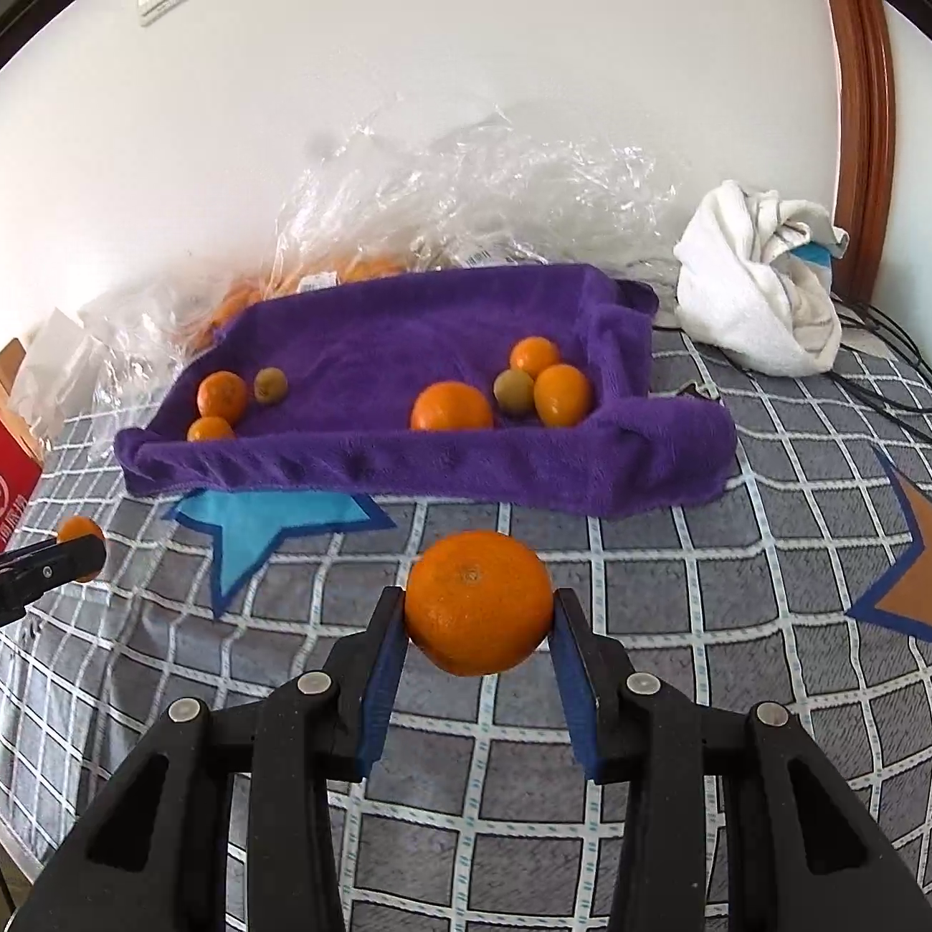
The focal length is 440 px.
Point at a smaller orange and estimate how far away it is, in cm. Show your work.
Pixel: (563, 393)
Edge pixels: (533, 395), (592, 395)
Size in pixels = 592 - 533 = 59 px
Actual size: about 3.2 cm
Depth = focal length * actual size / size in pixels = 440 * 3.2 / 59 = 23.9 cm
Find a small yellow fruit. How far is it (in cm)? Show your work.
Pixel: (511, 386)
Edge pixels: (513, 416), (514, 368)
Size in pixels = sqrt((514 - 513)^2 + (416 - 368)^2) = 48 px
Actual size: about 2.8 cm
Depth = focal length * actual size / size in pixels = 440 * 2.8 / 48 = 25.7 cm
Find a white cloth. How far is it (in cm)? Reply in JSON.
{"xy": [750, 299], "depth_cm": 22.3}
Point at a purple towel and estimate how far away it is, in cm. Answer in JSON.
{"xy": [355, 350], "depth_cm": 33.0}
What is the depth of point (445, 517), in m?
0.218
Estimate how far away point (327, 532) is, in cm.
22.3
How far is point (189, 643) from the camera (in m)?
0.184
